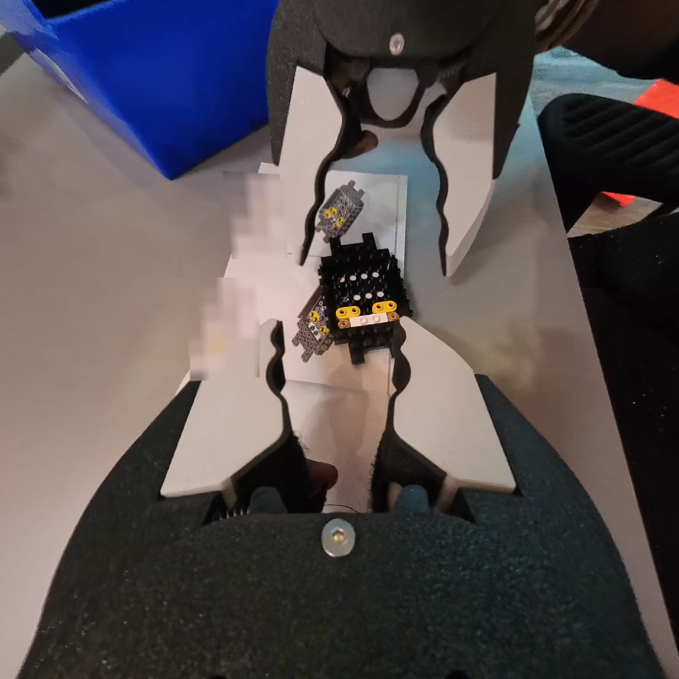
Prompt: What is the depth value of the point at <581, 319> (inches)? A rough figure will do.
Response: It's 8in away.

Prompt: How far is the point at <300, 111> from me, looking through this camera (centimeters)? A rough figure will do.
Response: Somewhere near 13cm.

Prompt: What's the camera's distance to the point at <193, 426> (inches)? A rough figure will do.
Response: Its depth is about 3in.

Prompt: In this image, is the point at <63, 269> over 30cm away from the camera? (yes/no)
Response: No

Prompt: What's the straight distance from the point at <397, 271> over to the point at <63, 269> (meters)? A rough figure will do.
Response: Looks like 0.24m.

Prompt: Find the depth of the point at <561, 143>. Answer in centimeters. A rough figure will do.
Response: About 29cm from the camera.

